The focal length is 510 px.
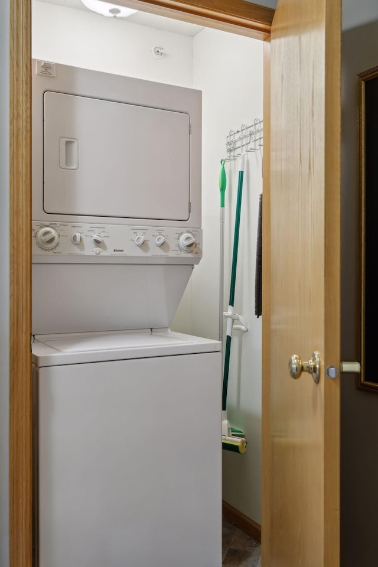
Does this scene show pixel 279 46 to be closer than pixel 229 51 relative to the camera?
Yes

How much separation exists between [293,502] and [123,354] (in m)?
0.70

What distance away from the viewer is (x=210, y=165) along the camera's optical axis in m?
2.99

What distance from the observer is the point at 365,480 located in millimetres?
1811

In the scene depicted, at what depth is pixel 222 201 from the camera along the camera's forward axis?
272 cm

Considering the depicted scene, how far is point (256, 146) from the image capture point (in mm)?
2531

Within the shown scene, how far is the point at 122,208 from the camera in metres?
1.94

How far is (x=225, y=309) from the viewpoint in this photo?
9.48ft

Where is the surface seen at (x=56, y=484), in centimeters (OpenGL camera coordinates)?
(-41, -63, -159)

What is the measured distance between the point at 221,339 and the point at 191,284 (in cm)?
57

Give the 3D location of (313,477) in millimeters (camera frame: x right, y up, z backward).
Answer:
(323, -502, -1315)

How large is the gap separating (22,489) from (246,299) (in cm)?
149

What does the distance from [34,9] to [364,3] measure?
5.74 feet

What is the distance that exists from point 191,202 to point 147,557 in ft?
4.36

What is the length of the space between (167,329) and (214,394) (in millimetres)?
442

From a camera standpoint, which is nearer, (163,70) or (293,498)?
(293,498)

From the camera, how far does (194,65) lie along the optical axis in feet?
10.3

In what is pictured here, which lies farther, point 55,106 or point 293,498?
point 55,106

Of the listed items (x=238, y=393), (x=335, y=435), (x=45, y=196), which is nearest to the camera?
(x=335, y=435)

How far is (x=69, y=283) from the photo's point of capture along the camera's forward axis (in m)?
1.93

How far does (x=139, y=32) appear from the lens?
2957 millimetres

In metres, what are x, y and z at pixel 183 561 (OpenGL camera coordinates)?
(-0.02, -1.01, -1.84)

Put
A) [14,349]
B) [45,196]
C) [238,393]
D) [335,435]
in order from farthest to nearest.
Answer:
1. [238,393]
2. [45,196]
3. [14,349]
4. [335,435]
